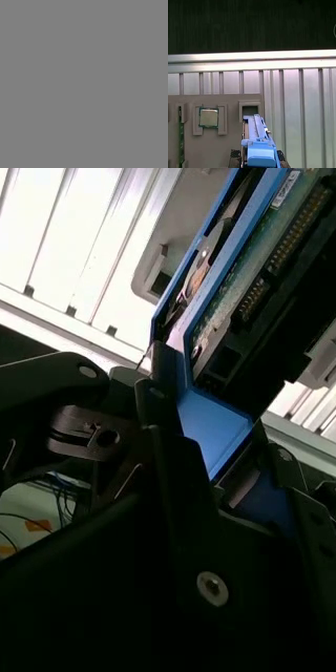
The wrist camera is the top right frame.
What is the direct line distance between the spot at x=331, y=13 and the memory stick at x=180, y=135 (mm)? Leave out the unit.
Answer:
1171
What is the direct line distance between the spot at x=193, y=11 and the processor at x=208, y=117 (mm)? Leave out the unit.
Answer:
963
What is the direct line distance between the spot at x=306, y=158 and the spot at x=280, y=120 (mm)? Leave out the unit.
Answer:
94
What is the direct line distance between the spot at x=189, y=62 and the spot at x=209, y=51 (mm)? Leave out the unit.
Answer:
794
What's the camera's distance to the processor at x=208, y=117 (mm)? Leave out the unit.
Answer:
365
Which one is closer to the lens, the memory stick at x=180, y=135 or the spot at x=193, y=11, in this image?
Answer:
memory stick at x=180, y=135
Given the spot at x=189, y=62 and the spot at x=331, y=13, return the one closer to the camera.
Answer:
spot at x=189, y=62
